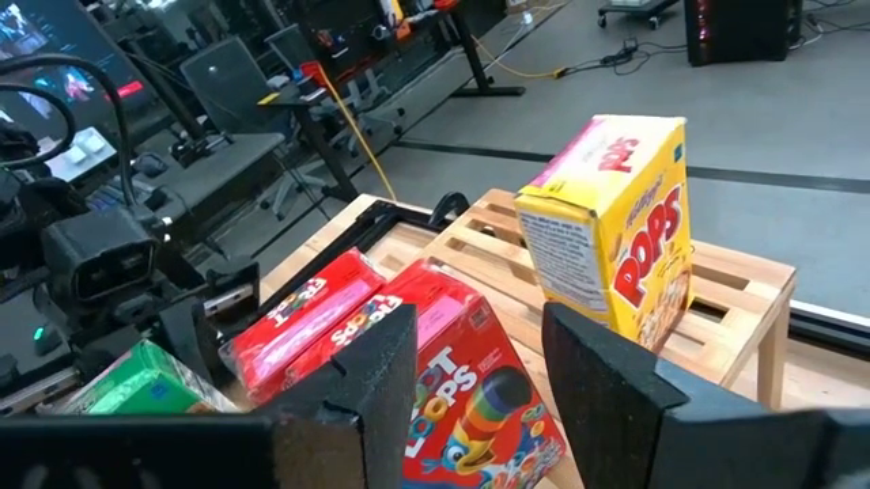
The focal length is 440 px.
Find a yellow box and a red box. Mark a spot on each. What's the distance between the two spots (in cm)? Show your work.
Yellow box: at (602, 205), depth ≈ 16.6 cm
Red box: at (273, 341), depth ≈ 17.8 cm
Difference in the image plane ≈ 14.0 cm
Depth difference = 17.8 − 16.6 = 1.2 cm
Distance = √(difference in the image plane² + depth difference²) = √(14.0² + 1.2²) = 14.1 cm
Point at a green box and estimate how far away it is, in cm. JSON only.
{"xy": [146, 386], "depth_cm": 20.4}
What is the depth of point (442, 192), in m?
2.581
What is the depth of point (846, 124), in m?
1.727
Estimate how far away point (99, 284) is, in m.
0.270
